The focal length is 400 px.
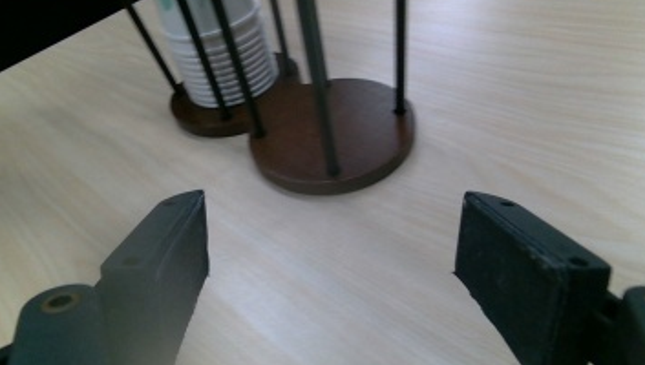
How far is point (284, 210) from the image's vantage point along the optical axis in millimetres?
224

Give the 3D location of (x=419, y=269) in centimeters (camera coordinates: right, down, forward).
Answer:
(4.4, 4.0, 18.6)

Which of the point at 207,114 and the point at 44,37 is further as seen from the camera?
the point at 44,37

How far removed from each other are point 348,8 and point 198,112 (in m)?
0.209

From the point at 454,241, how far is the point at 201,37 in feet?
0.640

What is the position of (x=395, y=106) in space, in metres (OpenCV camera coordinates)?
(0.045, -0.047, 0.251)

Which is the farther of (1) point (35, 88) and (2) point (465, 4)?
(1) point (35, 88)

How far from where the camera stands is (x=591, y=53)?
285mm

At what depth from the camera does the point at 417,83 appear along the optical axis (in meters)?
0.294

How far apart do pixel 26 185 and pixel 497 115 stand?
33.6cm

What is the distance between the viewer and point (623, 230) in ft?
0.607

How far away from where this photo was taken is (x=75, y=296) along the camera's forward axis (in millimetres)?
62

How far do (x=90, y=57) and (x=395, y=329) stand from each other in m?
0.452

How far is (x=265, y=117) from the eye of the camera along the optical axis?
27.4 centimetres

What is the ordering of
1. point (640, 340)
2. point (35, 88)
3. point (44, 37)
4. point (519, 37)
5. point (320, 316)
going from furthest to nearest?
point (44, 37), point (35, 88), point (519, 37), point (320, 316), point (640, 340)

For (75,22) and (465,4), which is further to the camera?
(75,22)

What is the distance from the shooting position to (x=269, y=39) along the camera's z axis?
39.0cm

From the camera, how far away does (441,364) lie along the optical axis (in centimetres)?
15.5

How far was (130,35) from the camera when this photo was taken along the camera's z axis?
0.467 m

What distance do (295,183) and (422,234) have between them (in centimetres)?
7.5

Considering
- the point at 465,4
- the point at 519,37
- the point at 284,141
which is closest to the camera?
the point at 284,141

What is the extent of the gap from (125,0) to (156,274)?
0.866 feet

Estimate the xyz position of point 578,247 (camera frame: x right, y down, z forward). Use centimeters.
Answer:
(4.6, 1.2, 7.4)
